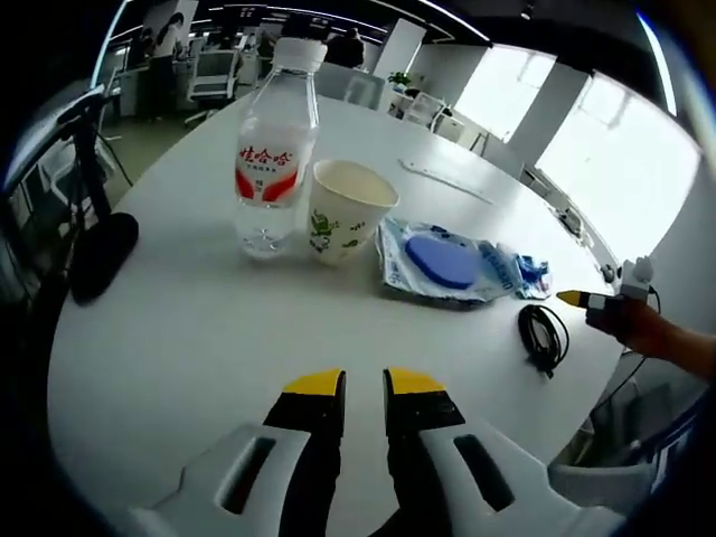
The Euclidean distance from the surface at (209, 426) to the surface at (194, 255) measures 5.6 in.
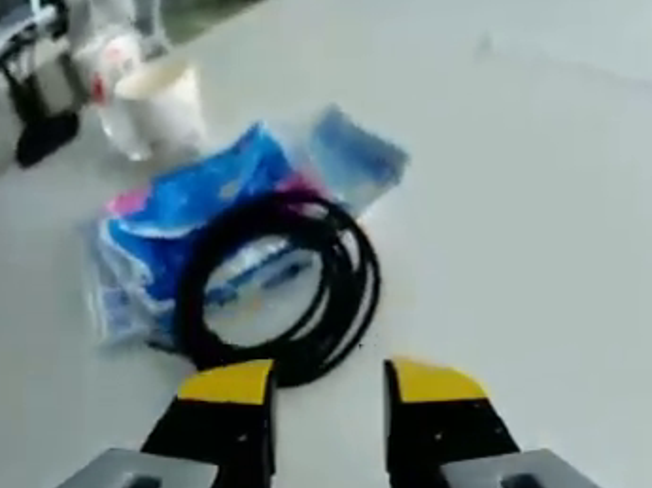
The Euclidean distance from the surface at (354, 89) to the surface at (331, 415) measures 11.0 in.
